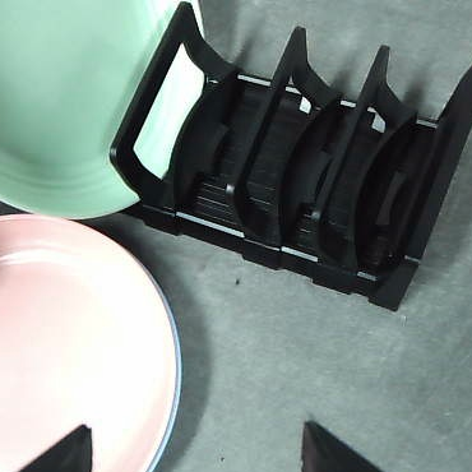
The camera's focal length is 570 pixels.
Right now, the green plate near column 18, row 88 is 11.0 in from the gripper tips.
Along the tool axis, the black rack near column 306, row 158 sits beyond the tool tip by 10.2 in.
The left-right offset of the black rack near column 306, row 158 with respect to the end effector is 2.7 in right.
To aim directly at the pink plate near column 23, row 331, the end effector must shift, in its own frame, down.
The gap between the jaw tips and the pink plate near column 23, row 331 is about 10.6 in.
